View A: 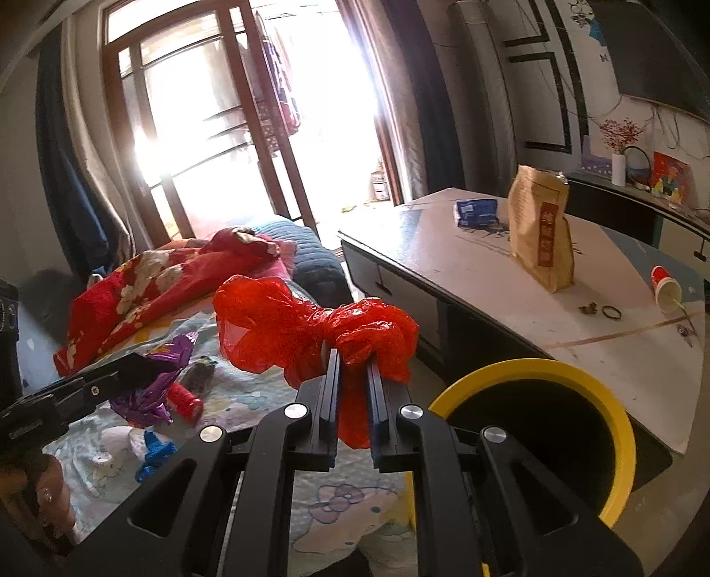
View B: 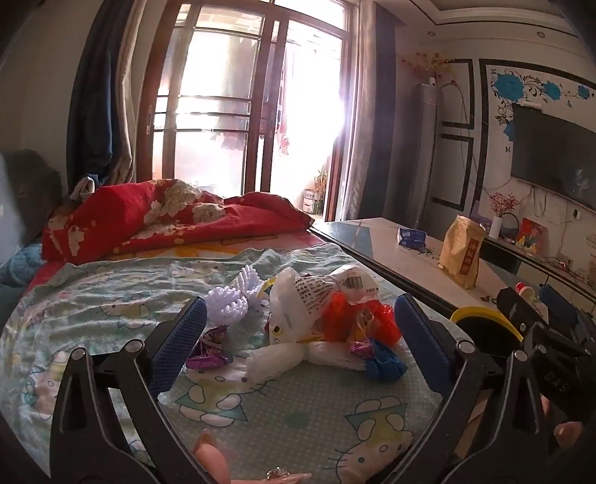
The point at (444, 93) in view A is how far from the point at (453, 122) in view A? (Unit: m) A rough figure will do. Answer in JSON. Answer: {"estimate_m": 0.2}
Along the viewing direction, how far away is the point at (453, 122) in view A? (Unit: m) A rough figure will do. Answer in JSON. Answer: {"estimate_m": 1.6}
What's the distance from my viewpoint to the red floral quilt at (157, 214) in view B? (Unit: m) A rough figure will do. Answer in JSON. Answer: {"estimate_m": 0.6}
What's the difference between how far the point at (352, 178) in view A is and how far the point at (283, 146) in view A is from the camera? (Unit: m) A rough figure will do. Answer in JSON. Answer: {"estimate_m": 1.3}
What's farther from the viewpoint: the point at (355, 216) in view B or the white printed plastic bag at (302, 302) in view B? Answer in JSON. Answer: {"estimate": "point at (355, 216) in view B"}
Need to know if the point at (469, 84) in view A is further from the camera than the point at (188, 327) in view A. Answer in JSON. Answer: {"estimate": true}
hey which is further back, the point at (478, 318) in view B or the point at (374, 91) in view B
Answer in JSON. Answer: {"estimate": "point at (374, 91) in view B"}
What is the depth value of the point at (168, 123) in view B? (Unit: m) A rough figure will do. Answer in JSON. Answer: {"estimate_m": 1.3}
